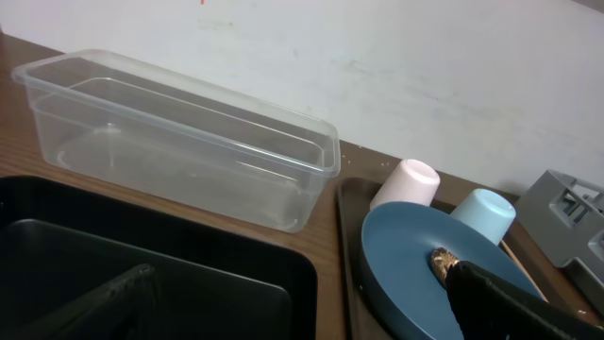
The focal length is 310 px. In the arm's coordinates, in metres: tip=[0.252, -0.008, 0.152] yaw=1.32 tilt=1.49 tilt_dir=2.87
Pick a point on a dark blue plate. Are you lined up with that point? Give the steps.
Dark blue plate: at (408, 228)
Spot straight below the gripper: below the picture
Offset right in the picture ~ 0.183 m
Offset up in the picture ~ 0.231 m
Picture right, in the arm's axes = (cos(yaw), sin(yaw)) = (cos(1.32), sin(1.32)) = (0.248, 0.969)
Picture up, in the arm's axes = (-sin(yaw), cos(yaw)) = (-0.969, 0.248)
Move = offset right * picture right + offset up * picture up = 0.183 * (0.248, 0.969) + 0.231 * (-0.969, 0.248) = (-0.178, 0.235) m
Target = tip + move = (0.252, -0.008) + (-0.178, 0.235) = (0.074, 0.227) m
Length of the move = sqrt((-0.178)**2 + 0.235**2) = 0.295 m
Lined up (within 0.02 m)? 0.295 >= 0.02, so no
